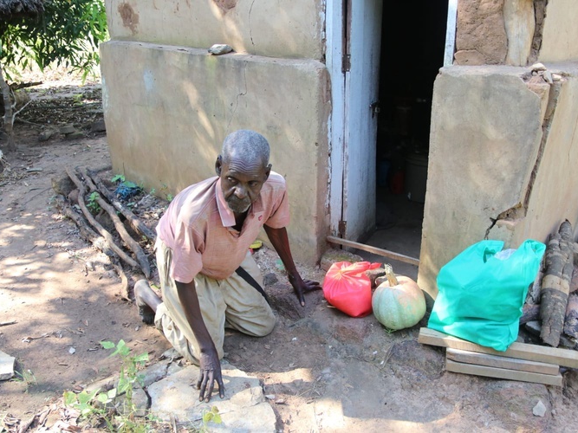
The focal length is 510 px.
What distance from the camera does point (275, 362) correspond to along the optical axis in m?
3.15

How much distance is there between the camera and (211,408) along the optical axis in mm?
2668

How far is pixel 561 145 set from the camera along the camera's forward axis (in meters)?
3.24

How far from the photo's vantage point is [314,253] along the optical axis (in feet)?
13.2

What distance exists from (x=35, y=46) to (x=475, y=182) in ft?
30.3

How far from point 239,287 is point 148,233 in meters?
1.66

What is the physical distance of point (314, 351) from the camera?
10.6 feet

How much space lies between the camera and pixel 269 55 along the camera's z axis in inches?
154

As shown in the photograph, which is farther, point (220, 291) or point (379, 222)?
point (379, 222)

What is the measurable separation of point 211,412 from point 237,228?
953mm

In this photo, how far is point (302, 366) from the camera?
3104mm

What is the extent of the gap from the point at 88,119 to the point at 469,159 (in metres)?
8.57

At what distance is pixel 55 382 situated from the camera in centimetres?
304

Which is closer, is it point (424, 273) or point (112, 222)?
point (424, 273)

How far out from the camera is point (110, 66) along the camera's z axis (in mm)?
5578

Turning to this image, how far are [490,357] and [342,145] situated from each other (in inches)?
72.4

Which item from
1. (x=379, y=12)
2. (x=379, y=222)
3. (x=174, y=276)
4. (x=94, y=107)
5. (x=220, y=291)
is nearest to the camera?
(x=174, y=276)

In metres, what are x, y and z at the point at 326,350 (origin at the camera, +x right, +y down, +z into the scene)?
(0.24, 0.84, 3.23)

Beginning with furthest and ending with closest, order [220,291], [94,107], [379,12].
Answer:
[94,107]
[379,12]
[220,291]

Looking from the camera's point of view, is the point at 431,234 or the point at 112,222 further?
the point at 112,222

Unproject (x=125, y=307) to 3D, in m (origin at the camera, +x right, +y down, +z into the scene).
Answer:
(-1.24, 0.69, 3.86)

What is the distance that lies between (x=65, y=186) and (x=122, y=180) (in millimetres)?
638

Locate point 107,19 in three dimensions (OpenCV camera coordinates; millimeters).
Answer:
(-1984, -2159, 5593)
